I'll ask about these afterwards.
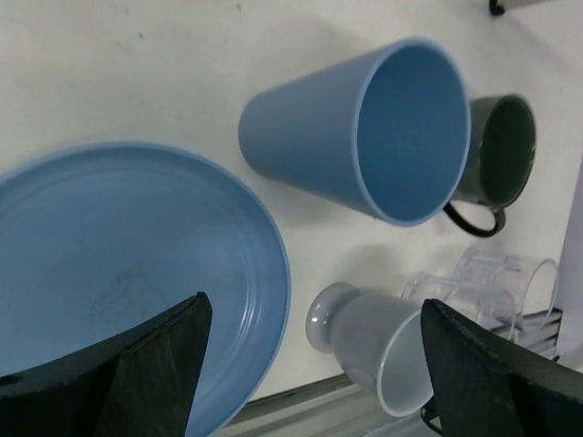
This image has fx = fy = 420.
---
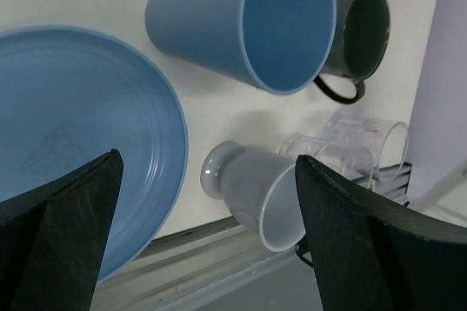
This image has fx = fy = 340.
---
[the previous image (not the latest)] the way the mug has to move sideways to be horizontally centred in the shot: left.
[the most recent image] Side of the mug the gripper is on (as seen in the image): left
